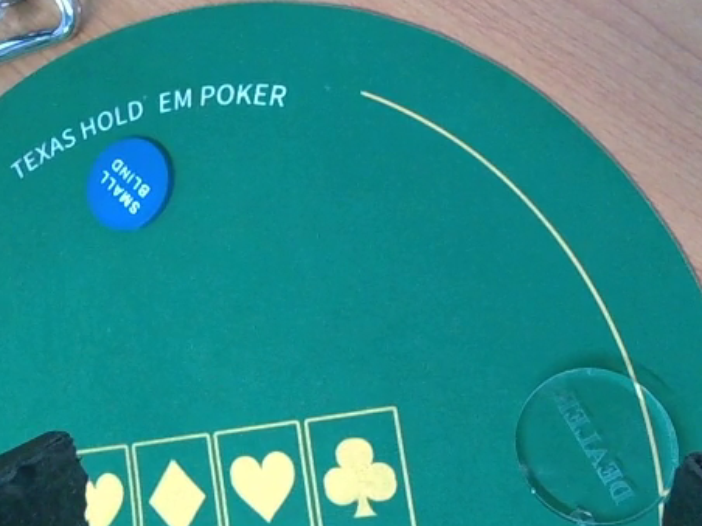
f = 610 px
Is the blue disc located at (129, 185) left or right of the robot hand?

Left.

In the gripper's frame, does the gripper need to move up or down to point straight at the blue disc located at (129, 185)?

Down.

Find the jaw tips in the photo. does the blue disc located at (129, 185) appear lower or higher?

Higher.

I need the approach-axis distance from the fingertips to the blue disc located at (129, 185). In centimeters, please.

Roughly 22 cm.

